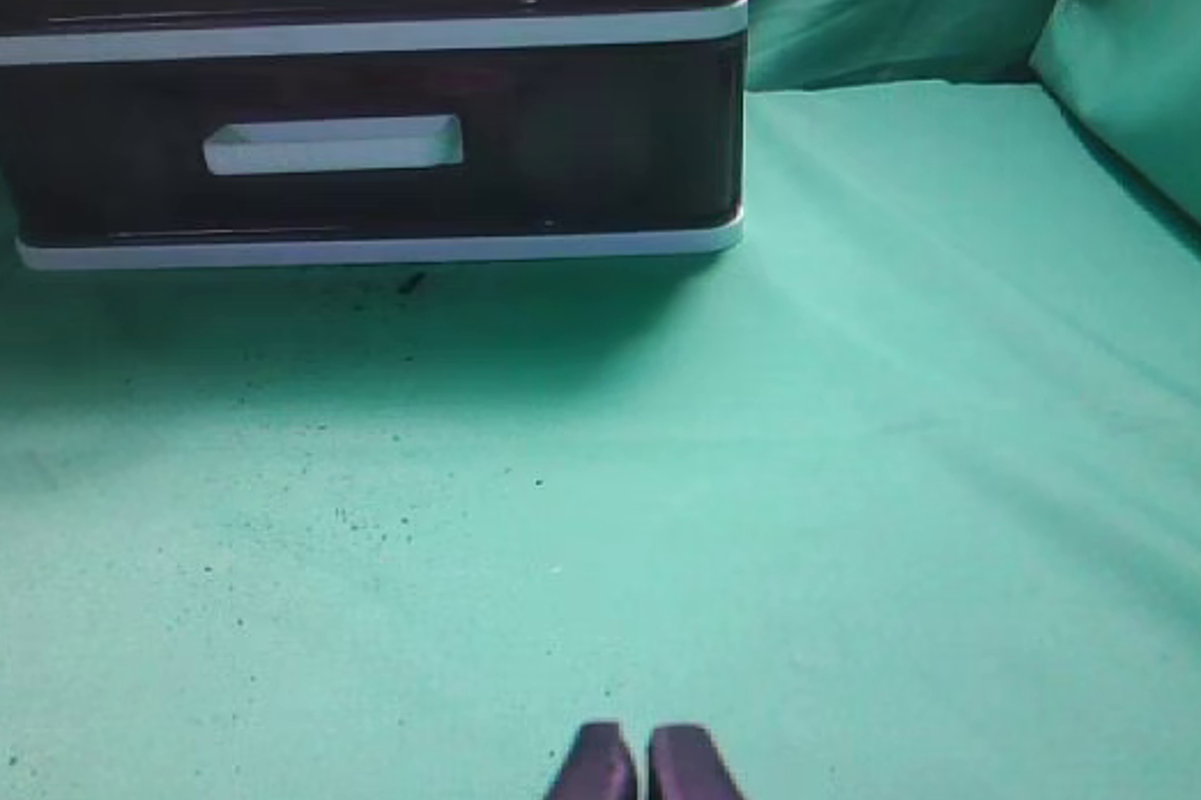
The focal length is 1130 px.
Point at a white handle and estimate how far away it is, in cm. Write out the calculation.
Pixel: (353, 141)
Edges: (206, 150), (461, 140)
Size in pixels = sqrt((461 - 206)^2 + (150 - 140)^2) = 255 px
Physical size: about 10.4 cm
Distance from the camera = focal length * physical size / size in pixels = 1130 * 10.4 / 255 = 46.1 cm
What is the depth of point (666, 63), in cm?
44.2
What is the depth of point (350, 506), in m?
0.37
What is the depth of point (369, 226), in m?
0.50
